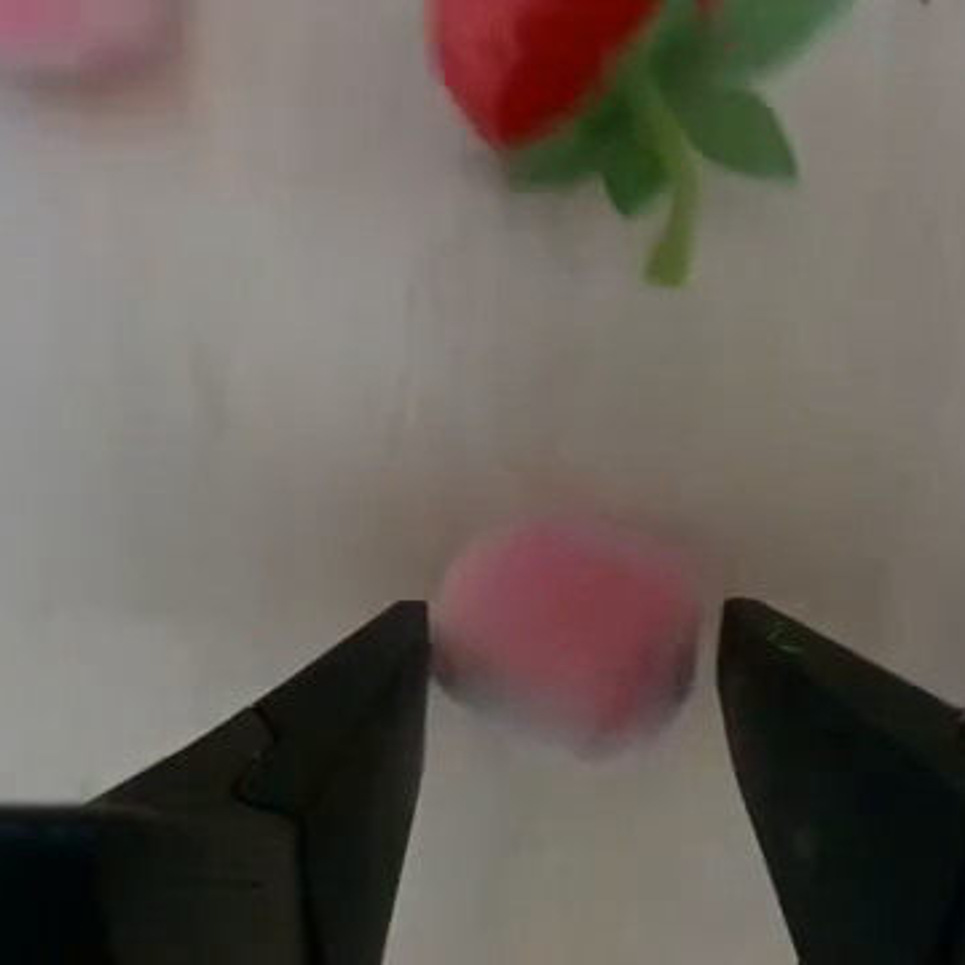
Quick check: is the pale pink berry too wide for fingers that open to 3 inches? Format: JSON
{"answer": false}
Down or up: in the picture, where is the pale pink berry compared with the red strawberry at x=532, y=54? Format: JSON
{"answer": "down"}
